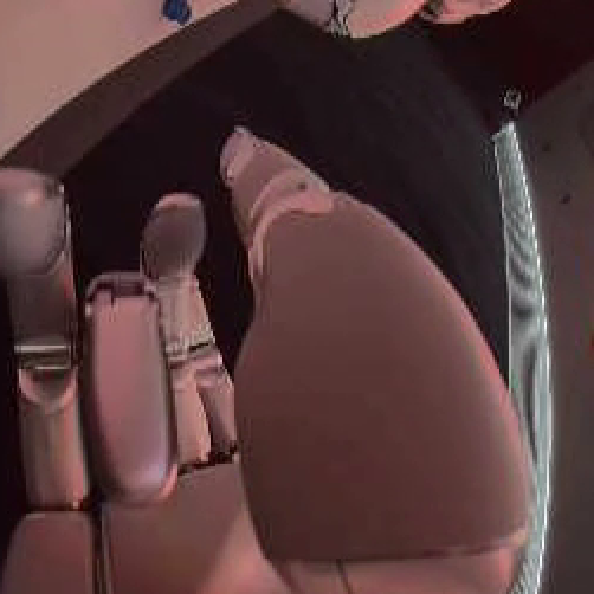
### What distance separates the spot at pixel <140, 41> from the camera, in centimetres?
21.7 cm

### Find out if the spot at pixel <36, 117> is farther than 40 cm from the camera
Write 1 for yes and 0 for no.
0

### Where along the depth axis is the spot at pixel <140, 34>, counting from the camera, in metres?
0.210 m

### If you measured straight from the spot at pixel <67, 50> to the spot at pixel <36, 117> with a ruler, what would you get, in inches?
1.7 in

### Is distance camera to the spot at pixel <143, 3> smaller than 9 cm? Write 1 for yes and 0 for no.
0

